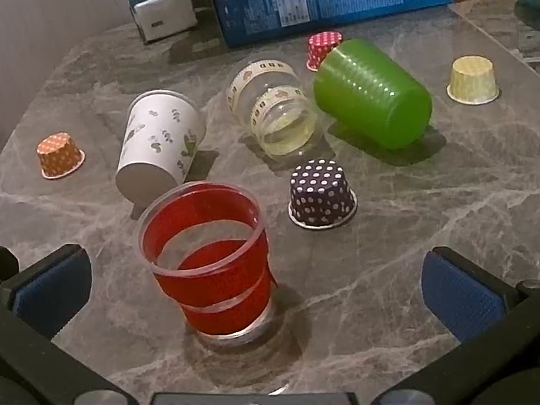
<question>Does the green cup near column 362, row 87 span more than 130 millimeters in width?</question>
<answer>no</answer>
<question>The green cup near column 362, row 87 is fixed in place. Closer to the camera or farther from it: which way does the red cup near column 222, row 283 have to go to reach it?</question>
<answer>farther</answer>
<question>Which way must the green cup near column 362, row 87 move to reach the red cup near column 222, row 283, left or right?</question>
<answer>left</answer>
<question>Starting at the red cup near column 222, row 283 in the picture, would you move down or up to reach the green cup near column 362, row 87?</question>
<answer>up</answer>
